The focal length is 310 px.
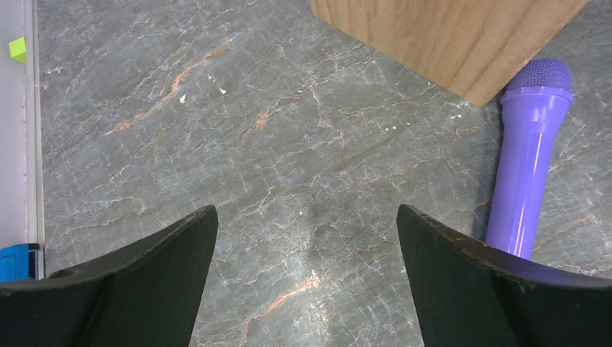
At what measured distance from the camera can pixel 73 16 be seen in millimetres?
392

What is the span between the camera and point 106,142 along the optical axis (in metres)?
0.352

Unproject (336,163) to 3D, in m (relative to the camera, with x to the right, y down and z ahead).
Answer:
(0.025, -0.011, 0.305)

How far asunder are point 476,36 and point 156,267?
239 mm

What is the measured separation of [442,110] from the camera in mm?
296

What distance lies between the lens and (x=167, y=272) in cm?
9.5

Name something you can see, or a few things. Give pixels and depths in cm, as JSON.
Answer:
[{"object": "purple toy microphone", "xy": [530, 160], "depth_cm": 24.4}]

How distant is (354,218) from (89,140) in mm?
312

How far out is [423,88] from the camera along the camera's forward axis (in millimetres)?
303

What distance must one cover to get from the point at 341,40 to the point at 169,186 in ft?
0.779

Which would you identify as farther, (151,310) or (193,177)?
(193,177)

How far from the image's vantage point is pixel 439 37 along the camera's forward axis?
24.2cm

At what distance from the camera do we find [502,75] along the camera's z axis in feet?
0.771

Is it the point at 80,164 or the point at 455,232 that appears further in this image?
the point at 80,164

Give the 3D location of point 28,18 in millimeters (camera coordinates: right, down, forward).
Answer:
(-383, -212, 421)

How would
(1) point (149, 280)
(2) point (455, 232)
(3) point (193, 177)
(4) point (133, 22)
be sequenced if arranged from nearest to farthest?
(1) point (149, 280), (2) point (455, 232), (3) point (193, 177), (4) point (133, 22)

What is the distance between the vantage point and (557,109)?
0.787 feet

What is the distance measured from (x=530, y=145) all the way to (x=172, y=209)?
0.333 metres
